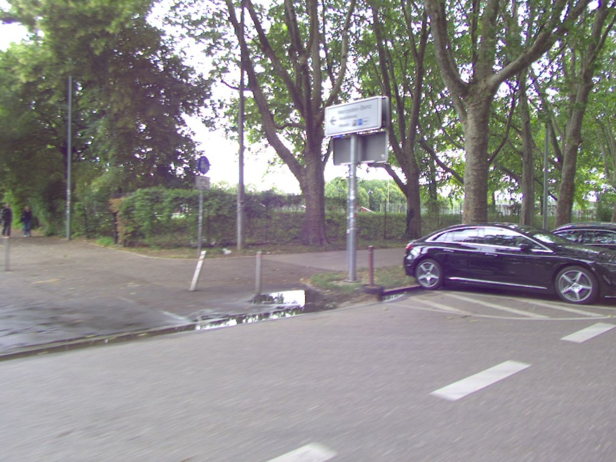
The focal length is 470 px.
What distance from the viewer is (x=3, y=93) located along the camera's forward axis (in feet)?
69.9

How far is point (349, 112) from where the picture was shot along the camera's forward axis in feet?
37.1

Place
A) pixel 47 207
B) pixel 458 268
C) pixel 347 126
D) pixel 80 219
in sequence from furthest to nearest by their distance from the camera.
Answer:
pixel 47 207
pixel 80 219
pixel 347 126
pixel 458 268

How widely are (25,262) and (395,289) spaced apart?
10.6 metres

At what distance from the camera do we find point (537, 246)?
9620 mm

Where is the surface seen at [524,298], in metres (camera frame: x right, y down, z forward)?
(4.20, 1.26, 9.41)

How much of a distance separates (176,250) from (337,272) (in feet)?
22.8

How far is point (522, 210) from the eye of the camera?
35457 millimetres

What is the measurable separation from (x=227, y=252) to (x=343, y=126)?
6.98 metres

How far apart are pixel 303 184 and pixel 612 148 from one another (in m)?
55.0

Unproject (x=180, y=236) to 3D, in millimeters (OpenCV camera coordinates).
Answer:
(-5552, 217, 20419)

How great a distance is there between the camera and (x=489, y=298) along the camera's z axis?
9.46 metres

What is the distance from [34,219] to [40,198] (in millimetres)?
3436

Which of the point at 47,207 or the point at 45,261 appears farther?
the point at 47,207

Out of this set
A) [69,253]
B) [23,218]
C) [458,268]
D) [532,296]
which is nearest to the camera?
[532,296]

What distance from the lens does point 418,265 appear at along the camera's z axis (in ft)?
37.8

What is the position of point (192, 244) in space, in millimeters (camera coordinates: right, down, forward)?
(-4350, 472, 17749)

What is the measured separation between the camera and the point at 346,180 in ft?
86.1

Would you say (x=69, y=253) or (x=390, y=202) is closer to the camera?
(x=69, y=253)

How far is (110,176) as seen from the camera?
59.7ft

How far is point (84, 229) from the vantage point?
22.2 meters

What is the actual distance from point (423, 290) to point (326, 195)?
11.7 metres

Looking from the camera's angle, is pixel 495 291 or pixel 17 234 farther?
pixel 17 234
